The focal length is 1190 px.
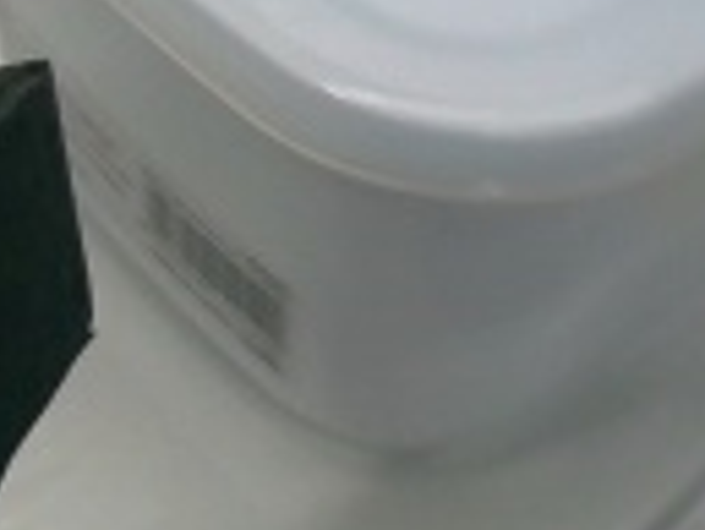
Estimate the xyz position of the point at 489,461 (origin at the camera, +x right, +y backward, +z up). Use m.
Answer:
(0.018, -0.157, -0.025)

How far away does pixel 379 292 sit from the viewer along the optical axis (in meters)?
0.136

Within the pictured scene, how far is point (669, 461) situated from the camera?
0.522 ft

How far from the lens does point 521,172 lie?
4.42 inches

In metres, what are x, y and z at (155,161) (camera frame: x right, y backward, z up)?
(-0.024, -0.155, 0.014)

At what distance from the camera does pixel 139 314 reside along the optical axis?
0.168 meters

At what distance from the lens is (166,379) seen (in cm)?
16.2

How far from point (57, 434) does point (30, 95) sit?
0.074 metres

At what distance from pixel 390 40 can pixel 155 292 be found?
0.217 ft

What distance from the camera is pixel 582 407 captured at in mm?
163

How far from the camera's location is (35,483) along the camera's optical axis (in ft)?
0.496

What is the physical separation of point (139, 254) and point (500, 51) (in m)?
0.072

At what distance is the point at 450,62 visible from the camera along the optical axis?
0.115m

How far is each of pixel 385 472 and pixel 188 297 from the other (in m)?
0.035

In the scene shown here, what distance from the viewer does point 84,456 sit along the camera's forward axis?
0.154 meters

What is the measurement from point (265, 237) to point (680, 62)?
0.052 metres

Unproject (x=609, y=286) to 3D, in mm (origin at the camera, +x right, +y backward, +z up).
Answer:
(34, -155, -3)
